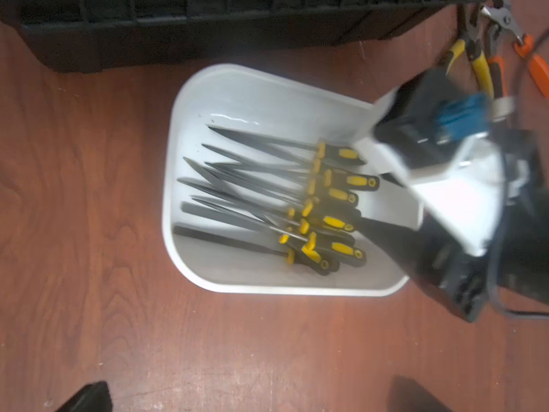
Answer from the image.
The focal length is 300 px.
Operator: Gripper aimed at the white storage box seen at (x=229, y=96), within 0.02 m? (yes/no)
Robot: No.
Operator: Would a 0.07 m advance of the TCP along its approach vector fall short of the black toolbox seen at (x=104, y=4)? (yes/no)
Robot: Yes.
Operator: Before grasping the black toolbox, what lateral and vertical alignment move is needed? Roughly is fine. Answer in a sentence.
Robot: The planar move that aligns the end effector with the black toolbox is 0.08 m to the left and 0.11 m up.
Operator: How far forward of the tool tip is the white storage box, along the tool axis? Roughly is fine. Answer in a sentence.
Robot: The forward offset of the white storage box from the gripper's fingertips along the tool axis is 0.23 m.
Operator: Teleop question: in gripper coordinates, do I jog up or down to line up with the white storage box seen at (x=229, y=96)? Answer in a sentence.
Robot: For pointing at the white storage box seen at (x=229, y=96), the required vertical shift in the gripper's frame is up.
